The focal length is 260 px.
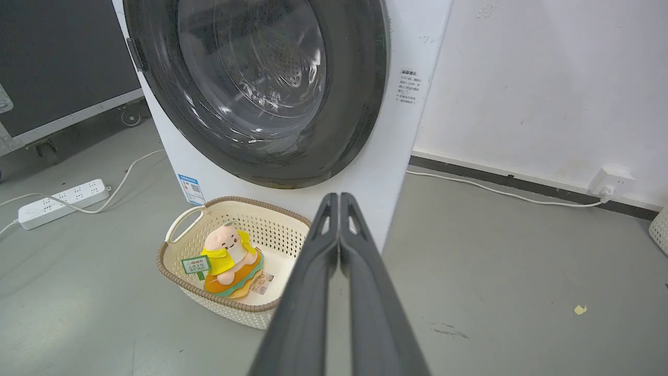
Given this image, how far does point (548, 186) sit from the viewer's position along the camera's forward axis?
907 millimetres

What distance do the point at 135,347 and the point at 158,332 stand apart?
4.7cm

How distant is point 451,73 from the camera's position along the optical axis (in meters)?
0.82

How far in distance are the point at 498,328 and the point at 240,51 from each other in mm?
807

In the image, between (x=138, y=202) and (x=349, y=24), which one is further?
(x=138, y=202)

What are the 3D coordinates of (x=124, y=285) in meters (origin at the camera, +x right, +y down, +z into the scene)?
(-0.507, 0.245, 0.606)

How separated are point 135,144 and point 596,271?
172.8 centimetres

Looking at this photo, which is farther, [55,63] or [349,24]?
[55,63]

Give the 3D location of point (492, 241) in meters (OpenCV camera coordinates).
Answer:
(0.483, 0.169, 0.769)

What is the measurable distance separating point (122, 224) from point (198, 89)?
1.748 feet

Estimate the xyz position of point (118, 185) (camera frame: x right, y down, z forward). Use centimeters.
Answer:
(-76.8, 0.2, 89.9)

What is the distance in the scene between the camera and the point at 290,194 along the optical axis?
0.60 meters

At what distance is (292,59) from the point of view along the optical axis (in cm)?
45.9

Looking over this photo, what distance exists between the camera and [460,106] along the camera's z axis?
86.6 cm

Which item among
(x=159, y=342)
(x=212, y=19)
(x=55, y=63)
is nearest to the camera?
(x=212, y=19)

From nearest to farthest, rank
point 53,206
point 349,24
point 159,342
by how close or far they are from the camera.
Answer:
point 349,24, point 159,342, point 53,206

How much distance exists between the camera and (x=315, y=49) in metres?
0.43

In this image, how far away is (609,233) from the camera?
0.80 metres

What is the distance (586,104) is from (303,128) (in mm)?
866

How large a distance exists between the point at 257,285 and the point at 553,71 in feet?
3.30

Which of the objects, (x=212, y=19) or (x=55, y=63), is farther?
(x=55, y=63)

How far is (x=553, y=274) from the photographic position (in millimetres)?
680

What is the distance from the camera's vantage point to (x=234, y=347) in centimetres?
51.7
